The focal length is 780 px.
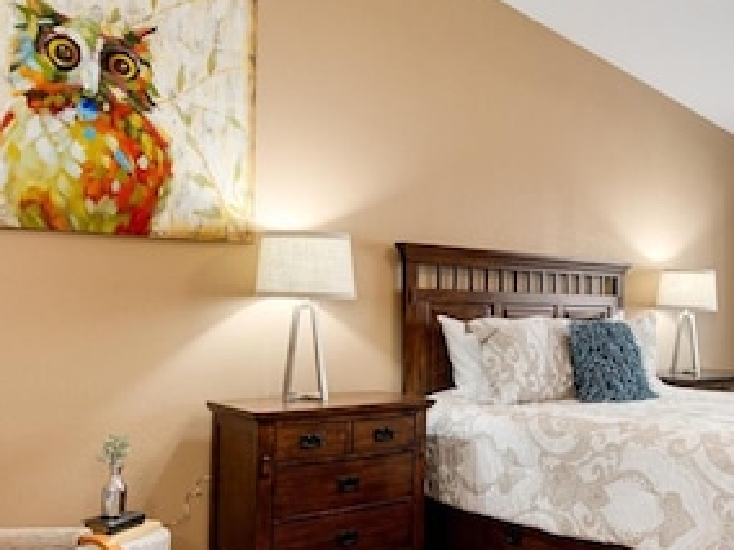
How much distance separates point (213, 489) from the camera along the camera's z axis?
351 centimetres

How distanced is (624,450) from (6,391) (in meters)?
2.26

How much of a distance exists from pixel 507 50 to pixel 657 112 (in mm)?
1440

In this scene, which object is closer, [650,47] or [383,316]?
[383,316]

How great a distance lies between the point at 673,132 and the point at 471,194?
2.00 m

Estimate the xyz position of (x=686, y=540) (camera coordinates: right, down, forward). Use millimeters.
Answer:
(1080, 906, 2435)

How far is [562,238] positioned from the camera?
4.77 meters

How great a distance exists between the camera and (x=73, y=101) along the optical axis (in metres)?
3.31

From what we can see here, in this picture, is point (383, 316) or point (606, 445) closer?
point (606, 445)

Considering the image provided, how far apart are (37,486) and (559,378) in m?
2.26

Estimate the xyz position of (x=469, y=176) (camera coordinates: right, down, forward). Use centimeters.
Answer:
(59, -55, 439)

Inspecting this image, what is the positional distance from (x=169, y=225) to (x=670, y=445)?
219 cm

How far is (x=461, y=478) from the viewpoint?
11.5 ft

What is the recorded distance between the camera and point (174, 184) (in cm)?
348

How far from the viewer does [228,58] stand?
364 cm

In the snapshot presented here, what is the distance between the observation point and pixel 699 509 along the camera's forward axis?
2.40 m

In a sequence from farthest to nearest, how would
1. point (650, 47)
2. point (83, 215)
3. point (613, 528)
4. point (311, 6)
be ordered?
1. point (650, 47)
2. point (311, 6)
3. point (83, 215)
4. point (613, 528)

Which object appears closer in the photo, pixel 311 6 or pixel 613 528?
pixel 613 528

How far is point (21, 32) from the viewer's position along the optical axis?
10.6 feet

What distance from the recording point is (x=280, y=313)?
3.77m

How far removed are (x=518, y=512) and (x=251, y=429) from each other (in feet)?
3.69

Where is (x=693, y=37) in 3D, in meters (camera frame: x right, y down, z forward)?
(2.00, -1.46, 4.55)

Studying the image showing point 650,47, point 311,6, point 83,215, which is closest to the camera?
point 83,215
